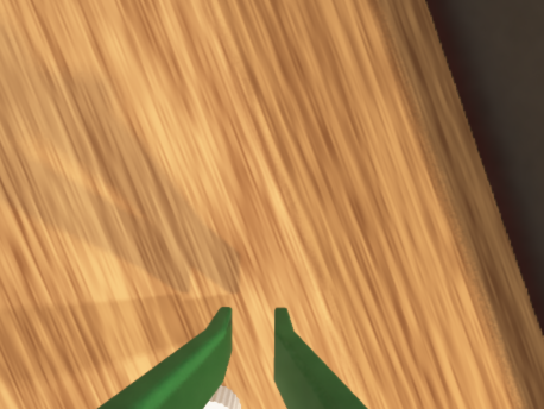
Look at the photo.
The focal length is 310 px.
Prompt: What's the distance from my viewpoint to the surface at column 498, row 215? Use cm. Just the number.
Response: 17.5

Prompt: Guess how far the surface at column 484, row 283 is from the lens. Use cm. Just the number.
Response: 17.8

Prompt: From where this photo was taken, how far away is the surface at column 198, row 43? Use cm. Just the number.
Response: 17.1

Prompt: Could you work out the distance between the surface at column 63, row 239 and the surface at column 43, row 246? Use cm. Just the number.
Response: 1.2

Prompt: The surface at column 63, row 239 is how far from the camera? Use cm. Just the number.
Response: 17.9

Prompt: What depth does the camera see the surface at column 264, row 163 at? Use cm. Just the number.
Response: 17.5

